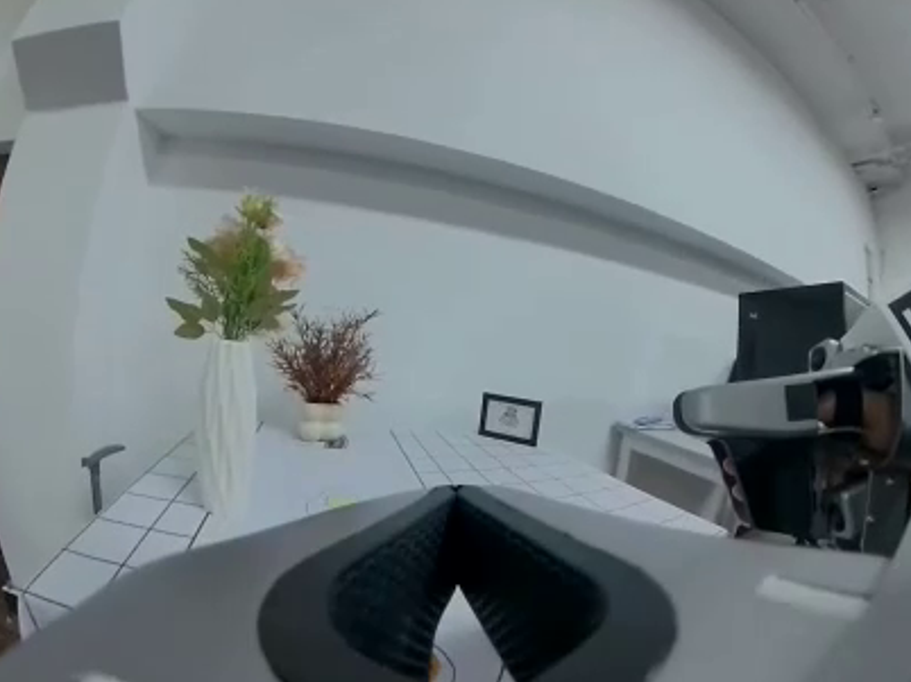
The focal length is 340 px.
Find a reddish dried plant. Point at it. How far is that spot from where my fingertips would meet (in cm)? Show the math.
Where the fingertips would meet: at (483, 483), depth ≈ 11.0 cm
Reddish dried plant: at (325, 361), depth ≈ 64.5 cm
Ahead = object depth − fingertip depth = 64.5 − 11.0 = 53.5 cm
Right of the fingertips ≈ -27.4 cm
Down from the fingertips ≈ 1.6 cm
Distance = √(ahead² + right² + down²) = √(53.5² + (-27.4)² + 1.6²) = 60.1 cm
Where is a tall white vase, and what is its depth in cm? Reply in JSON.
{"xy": [230, 388], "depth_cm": 33.5}
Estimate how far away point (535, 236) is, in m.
1.063
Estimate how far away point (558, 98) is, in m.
0.919
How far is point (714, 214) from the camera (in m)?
1.137
